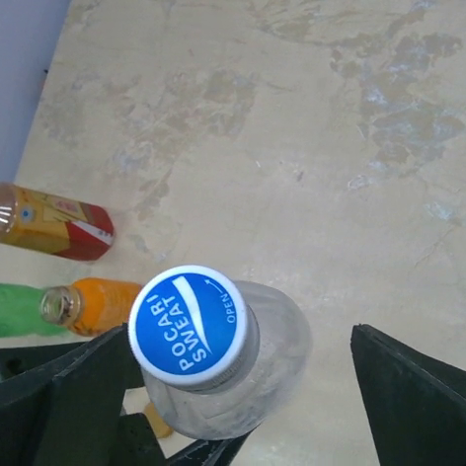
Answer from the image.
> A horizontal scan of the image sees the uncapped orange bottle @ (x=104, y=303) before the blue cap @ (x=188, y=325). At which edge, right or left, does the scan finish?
Right.
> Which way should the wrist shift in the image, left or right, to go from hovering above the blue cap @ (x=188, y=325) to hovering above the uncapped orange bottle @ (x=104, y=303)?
Left.
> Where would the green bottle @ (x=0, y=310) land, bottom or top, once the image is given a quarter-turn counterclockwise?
Bottom.
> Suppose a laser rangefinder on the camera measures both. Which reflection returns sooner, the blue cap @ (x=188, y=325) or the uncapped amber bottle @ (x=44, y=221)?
The blue cap.
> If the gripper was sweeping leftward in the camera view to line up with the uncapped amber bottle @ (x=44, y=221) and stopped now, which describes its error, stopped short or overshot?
Stopped short.
